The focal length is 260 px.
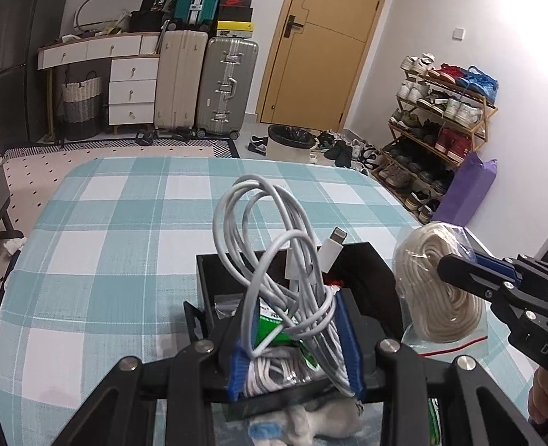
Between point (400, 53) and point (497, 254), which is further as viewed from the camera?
point (400, 53)

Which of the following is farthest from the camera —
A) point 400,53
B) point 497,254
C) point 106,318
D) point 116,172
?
point 400,53

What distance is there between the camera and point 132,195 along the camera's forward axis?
36.6 cm

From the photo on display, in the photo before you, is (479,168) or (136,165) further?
(479,168)

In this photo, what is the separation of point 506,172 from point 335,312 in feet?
5.29

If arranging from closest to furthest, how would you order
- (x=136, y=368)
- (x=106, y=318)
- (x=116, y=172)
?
(x=136, y=368), (x=106, y=318), (x=116, y=172)

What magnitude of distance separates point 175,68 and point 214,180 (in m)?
1.44

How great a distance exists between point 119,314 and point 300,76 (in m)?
2.40

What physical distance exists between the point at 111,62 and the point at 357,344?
1996mm

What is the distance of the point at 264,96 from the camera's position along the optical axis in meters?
2.17

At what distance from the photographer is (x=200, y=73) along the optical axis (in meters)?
1.48

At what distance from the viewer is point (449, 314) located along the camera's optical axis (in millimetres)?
133

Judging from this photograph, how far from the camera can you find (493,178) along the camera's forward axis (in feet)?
3.55

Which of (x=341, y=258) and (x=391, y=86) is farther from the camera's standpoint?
(x=391, y=86)

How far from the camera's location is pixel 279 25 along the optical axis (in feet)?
5.73

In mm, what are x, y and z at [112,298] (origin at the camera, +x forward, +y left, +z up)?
(224, 170, -76)

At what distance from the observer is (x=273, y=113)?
2.29 metres

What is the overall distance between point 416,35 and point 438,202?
1.46m

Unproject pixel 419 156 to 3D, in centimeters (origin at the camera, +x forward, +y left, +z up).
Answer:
(151.2, -96.8, 45.4)

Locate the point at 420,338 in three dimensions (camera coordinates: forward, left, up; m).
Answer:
(0.143, -0.097, -0.078)

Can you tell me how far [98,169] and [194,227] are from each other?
0.26 meters

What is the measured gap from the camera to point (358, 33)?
1905 mm

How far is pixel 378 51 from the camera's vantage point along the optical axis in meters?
2.00
